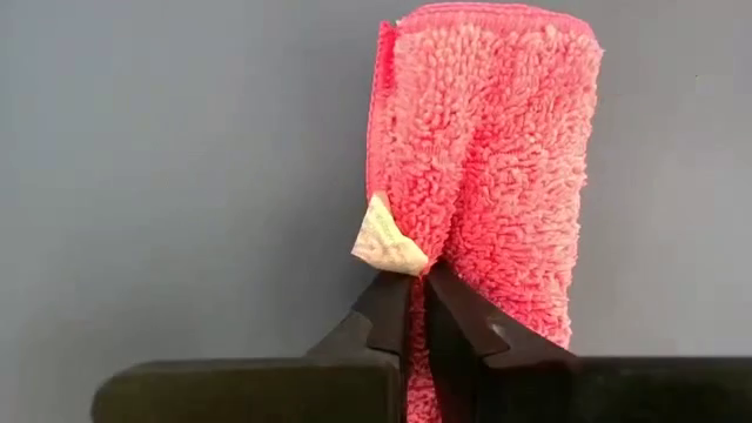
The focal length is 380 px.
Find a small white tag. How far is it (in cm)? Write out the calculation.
Pixel: (388, 244)
Endpoints: (359, 258), (399, 231)
Size in pixels = sqrt((399 - 359)^2 + (258 - 231)^2) = 48 px
Real size ≈ 1.2 cm
Distance from the camera = focal length * real size / size in pixels = 380 * 1.2 / 48 = 9.5 cm
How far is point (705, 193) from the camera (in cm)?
11.8
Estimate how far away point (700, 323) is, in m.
0.12
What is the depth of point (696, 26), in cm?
10.9
